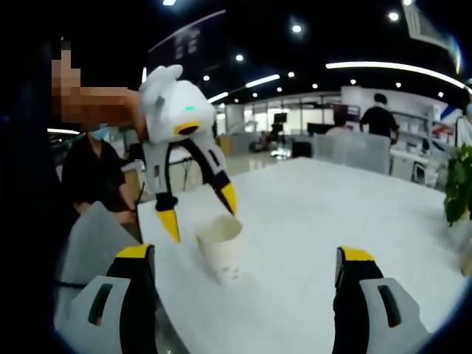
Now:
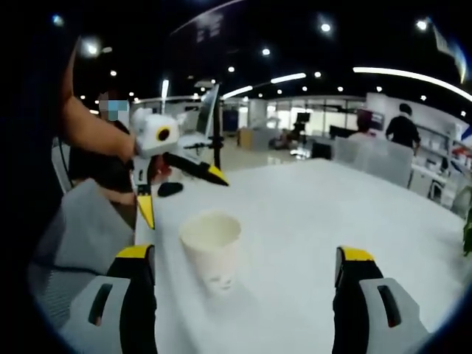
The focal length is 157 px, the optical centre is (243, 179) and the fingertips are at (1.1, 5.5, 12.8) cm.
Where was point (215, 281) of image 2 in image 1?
[226, 270]
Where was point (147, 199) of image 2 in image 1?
[169, 212]
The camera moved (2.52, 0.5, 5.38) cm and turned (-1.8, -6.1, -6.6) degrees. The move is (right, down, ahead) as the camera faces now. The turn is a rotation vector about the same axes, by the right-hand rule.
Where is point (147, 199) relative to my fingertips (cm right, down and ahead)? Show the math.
Match in image 1: (169, 212)
Lens distortion: too large to triangulate
Estimated depth ≈ 19.0 cm
Right of the camera ≈ -13.5 cm
Down from the camera ≈ 2.8 cm
Offset = (right, down, depth) - fingertips = (-13.5, 2.8, 19.0) - (1.1, 5.5, 12.8) = (-14.6, -2.7, 6.2) cm
Would the fingertips close on that exact spot? no
